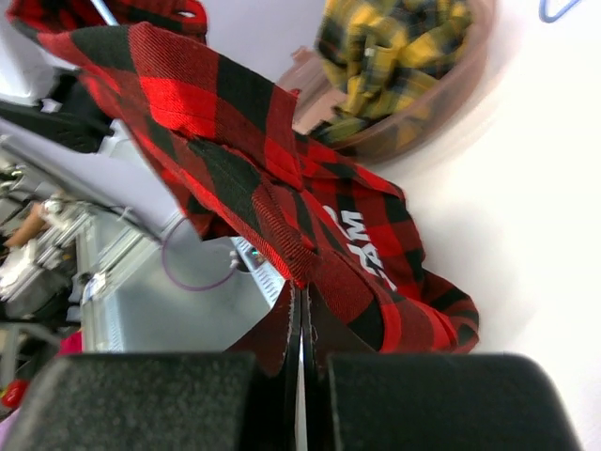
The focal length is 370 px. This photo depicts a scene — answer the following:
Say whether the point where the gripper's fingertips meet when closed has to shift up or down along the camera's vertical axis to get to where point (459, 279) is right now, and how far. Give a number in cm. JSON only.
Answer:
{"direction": "down", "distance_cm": 4.6}

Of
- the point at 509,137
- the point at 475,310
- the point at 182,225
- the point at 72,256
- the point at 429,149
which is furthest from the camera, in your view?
the point at 72,256

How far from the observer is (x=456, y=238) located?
51.3cm

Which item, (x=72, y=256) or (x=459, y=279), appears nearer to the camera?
(x=459, y=279)

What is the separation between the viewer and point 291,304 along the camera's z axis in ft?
0.347

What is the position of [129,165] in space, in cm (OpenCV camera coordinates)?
(-39.2, -14.3, 81.9)

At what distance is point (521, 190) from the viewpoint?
1.631 ft

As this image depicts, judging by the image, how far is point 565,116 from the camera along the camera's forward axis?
51.3 centimetres

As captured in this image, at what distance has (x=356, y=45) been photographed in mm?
606

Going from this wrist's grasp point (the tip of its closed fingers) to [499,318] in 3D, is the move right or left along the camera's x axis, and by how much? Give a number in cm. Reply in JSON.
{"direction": "right", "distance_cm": 23.5}

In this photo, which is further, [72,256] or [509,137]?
[72,256]

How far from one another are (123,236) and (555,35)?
1075 millimetres

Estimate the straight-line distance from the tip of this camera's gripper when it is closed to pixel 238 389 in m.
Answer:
0.113

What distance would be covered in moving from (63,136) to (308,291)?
1.638 feet

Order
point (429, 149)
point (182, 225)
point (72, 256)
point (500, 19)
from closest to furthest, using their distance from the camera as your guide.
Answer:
point (429, 149)
point (500, 19)
point (182, 225)
point (72, 256)

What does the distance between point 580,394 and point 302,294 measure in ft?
1.310

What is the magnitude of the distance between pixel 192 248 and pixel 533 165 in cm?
67.0

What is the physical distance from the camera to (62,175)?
2.463 ft

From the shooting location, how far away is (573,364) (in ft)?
1.247

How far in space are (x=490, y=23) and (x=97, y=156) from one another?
2.523 feet

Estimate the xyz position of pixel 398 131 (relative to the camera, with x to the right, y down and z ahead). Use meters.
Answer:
(0.152, -0.159, 0.592)

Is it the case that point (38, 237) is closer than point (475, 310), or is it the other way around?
point (475, 310)

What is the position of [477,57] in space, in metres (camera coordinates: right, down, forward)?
(0.277, -0.275, 0.582)

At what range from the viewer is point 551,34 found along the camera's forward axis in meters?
0.594

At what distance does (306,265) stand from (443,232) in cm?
43.4

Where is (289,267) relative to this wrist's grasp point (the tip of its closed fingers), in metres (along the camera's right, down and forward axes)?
(-0.004, -0.005, -0.011)

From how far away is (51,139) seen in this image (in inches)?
19.07
